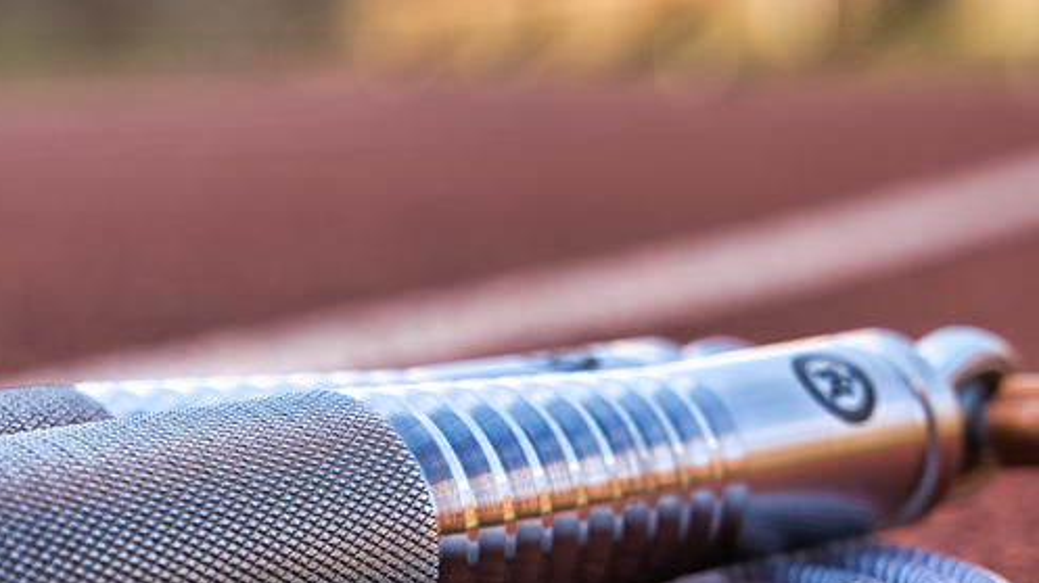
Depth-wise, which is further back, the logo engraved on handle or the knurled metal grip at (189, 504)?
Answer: logo engraved on handle
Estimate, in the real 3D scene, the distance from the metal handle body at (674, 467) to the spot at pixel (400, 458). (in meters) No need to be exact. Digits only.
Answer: 0.03
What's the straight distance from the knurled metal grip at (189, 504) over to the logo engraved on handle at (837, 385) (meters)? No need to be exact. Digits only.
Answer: 0.07
